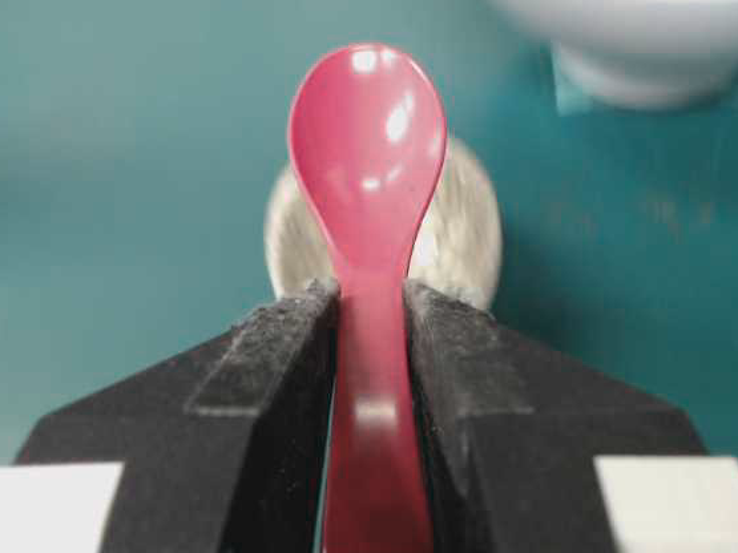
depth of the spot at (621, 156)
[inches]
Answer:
10.8 in
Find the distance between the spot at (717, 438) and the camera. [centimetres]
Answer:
20.6 cm
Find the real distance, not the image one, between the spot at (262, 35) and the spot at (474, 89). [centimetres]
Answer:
9.5 cm
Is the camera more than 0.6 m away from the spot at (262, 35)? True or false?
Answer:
false
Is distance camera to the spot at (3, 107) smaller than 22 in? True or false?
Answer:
true
